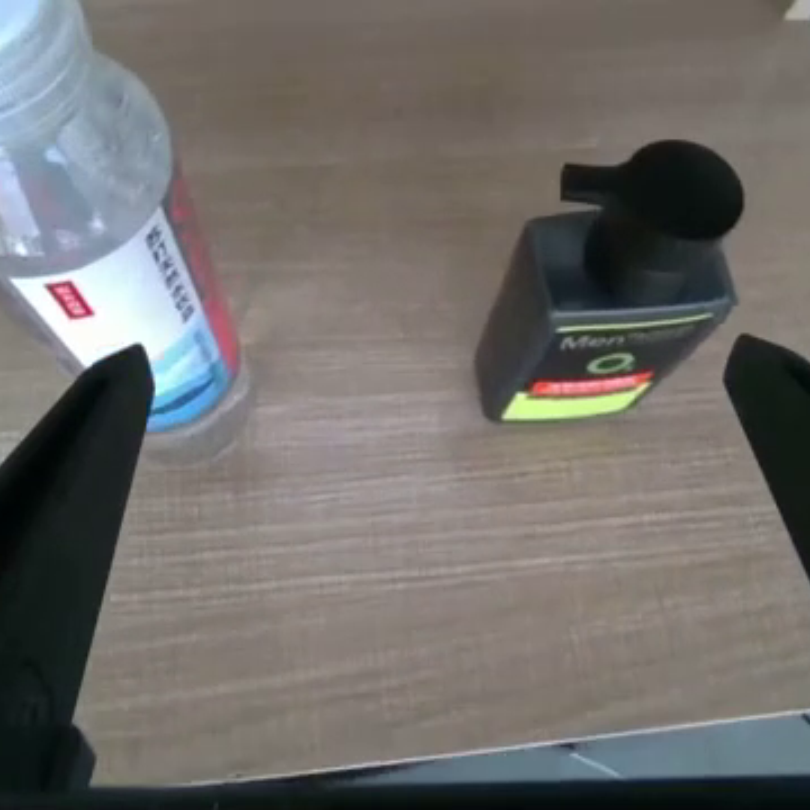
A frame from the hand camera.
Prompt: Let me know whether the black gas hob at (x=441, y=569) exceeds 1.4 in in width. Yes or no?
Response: I can't spot any black gas hob.

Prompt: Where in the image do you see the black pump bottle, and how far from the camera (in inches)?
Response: (x=608, y=318), 9.4 in

